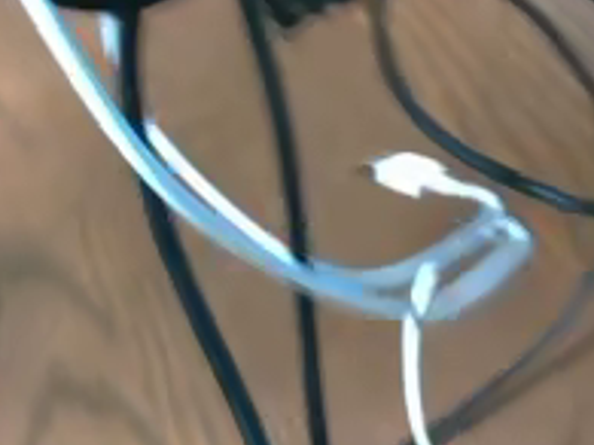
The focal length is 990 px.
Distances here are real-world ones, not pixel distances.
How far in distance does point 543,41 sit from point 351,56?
0.101 m

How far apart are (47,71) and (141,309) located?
0.681 feet

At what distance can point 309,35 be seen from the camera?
55.8cm

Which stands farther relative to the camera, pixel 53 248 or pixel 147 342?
pixel 53 248

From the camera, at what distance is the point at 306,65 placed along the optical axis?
21.31 inches

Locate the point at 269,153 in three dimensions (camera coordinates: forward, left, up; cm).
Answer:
(50.3, 1.3, 3.3)

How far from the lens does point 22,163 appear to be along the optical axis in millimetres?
553

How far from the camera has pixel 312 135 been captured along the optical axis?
1.651 ft

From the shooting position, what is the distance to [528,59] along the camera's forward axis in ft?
1.634

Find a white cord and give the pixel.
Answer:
(421, 291)

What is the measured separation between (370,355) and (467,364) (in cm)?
4.2

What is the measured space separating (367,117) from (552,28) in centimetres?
10.6

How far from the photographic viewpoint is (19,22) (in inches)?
25.45

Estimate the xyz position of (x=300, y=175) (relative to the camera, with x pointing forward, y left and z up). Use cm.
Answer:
(48.7, -0.2, 2.2)

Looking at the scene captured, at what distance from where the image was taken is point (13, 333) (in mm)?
472

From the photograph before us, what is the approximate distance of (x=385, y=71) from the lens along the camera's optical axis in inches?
20.52
